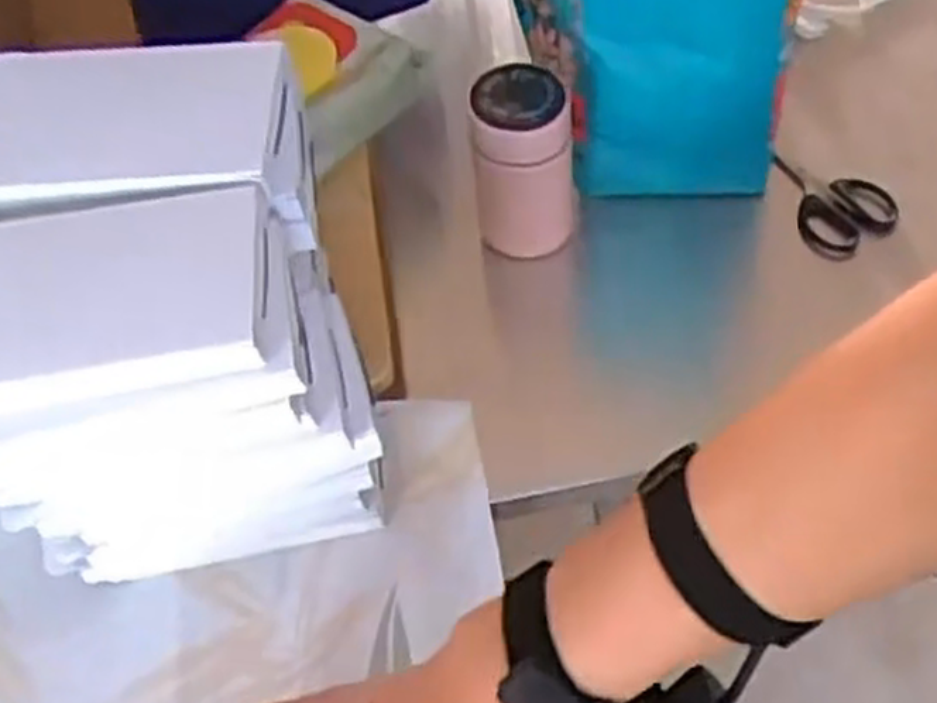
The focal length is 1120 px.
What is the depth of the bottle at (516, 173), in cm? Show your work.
Endpoints: (514, 62), (532, 261)
Real size ≈ 13.2 cm
Apparent size = √((532 - 514)² + (261 - 62)²) = 200 px
Depth = focal length × real size / apparent size = 1120 × 13.2 / 200 = 73.9 cm
